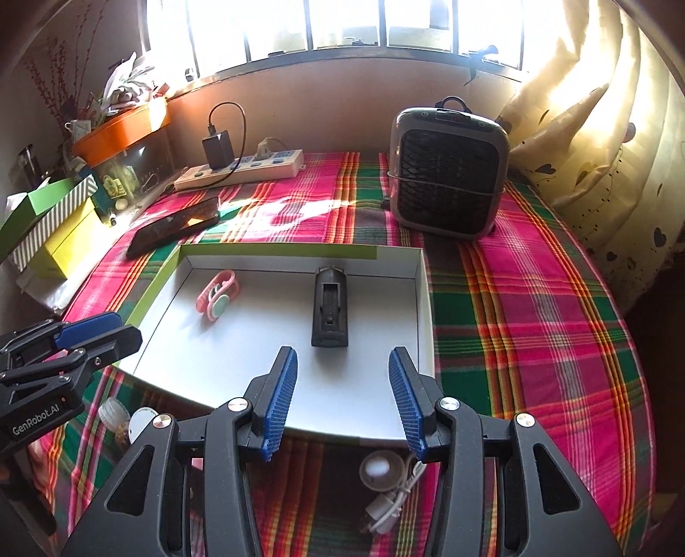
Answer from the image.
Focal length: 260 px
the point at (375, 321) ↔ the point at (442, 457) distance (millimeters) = 143
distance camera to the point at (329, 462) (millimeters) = 138
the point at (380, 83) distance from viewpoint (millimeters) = 383
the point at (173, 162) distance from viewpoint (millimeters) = 526
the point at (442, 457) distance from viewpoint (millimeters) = 62
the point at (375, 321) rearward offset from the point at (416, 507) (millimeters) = 91
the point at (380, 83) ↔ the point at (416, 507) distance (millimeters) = 582
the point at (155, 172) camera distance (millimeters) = 481
